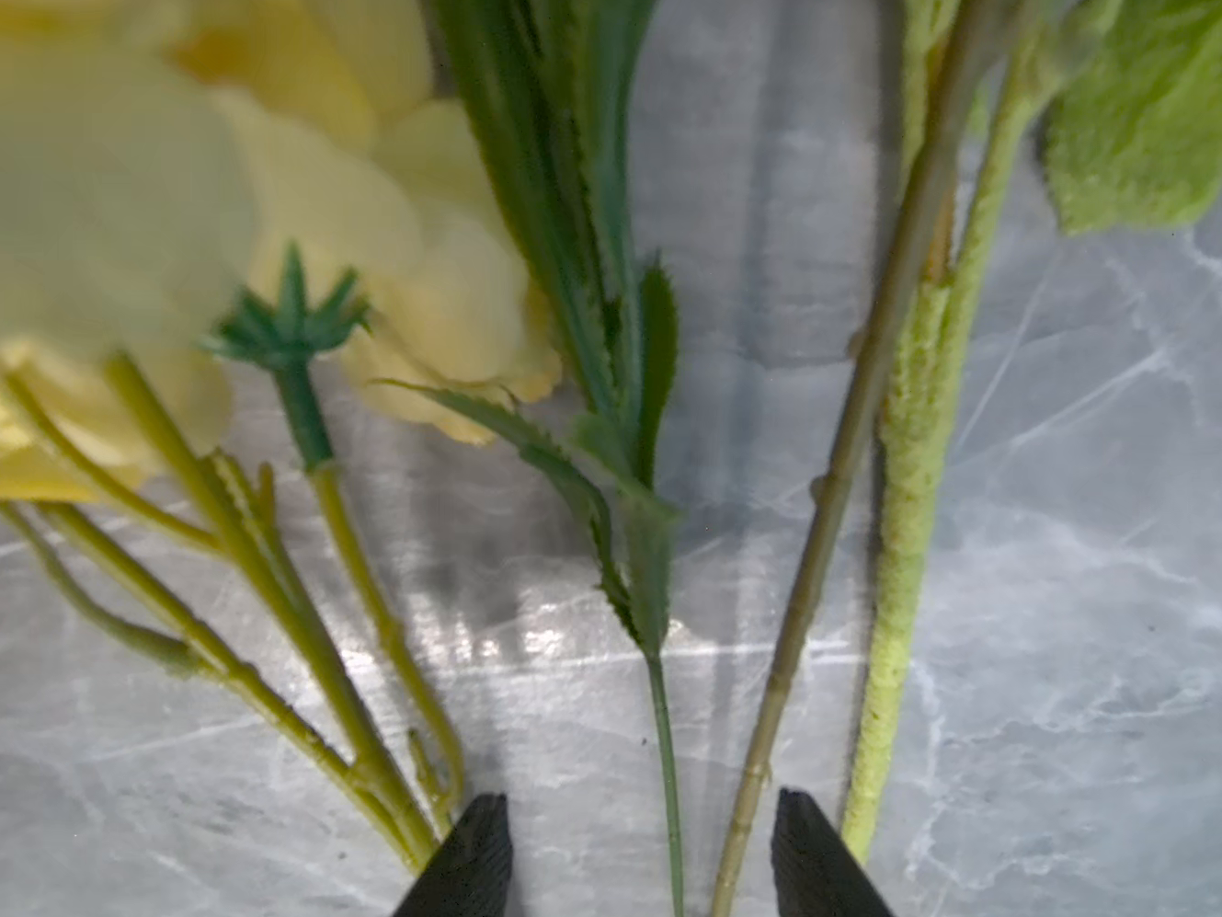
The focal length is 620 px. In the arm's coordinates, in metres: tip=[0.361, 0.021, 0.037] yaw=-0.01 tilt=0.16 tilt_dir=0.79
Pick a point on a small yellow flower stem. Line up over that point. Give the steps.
Small yellow flower stem: pixel (57, 444)
Going straight down, the gripper lands at: (631, 710)
Gap right in the image ≈ -0.065 m
Gap up in the image ≈ 0.059 m
Image right, in the arm's axes = (cos(yaw), sin(yaw)) = (cos(-0.01), sin(-0.01)) = (1.000, -0.010)
Image up, in the arm's axes = (-sin(yaw), cos(yaw)) = (0.010, 1.000)
Move = gap right * image right + gap up * image up = -0.065 * (1.000, -0.010) + 0.059 * (0.010, 1.000) = (-0.064, 0.060) m
New position = tip + move = (0.361, 0.021) + (-0.064, 0.060) = (0.297, 0.081) m
Length of the move = sqrt((-0.064)^2 + 0.060^2) = 0.088 m
Lined up before the move (within 0.02 m)? 0.088 >= 0.02, so no
